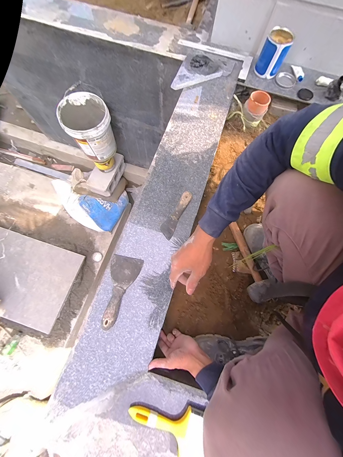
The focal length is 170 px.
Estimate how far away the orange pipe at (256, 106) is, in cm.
73.7
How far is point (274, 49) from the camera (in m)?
0.677
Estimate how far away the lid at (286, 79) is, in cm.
76.6
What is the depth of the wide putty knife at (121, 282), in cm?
49.2
